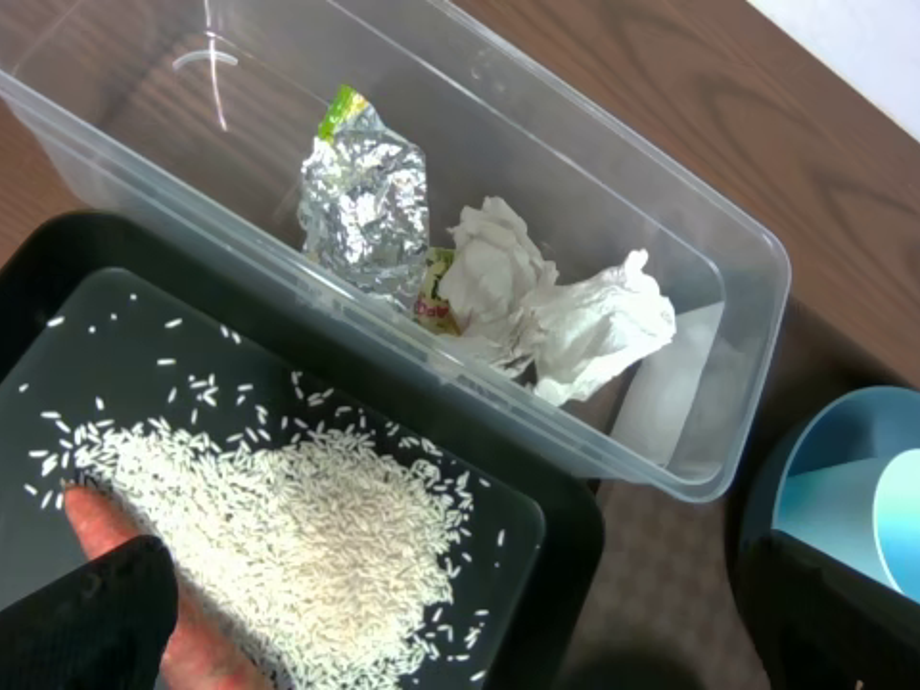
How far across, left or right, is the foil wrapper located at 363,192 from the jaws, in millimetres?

For the foil wrapper located at 363,192: 41 millimetres left.

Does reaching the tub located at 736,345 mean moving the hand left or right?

Right, judging by the image.

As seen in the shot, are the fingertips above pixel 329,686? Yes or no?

Yes.

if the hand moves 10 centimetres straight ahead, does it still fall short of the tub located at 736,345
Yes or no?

yes

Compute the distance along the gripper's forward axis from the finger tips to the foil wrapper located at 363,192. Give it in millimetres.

Still 218 millimetres.

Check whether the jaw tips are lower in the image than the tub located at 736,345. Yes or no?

Yes.

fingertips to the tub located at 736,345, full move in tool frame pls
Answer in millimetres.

Using the gripper's own axes, the move from the fingertips to the tub located at 736,345 is 129 millimetres right, 51 millimetres down and 182 millimetres forward.

